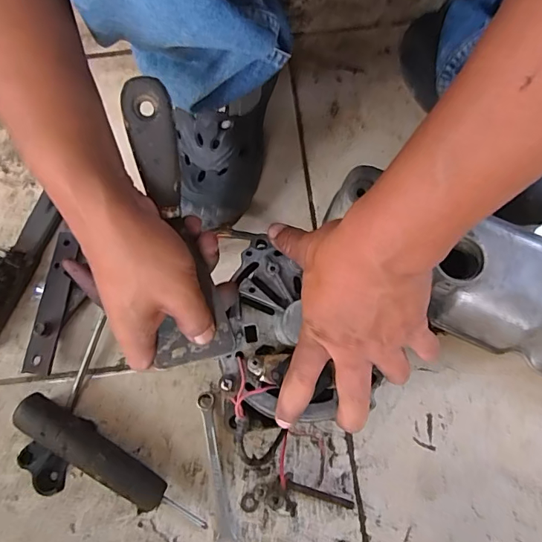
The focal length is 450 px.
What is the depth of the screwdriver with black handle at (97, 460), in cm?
44.4
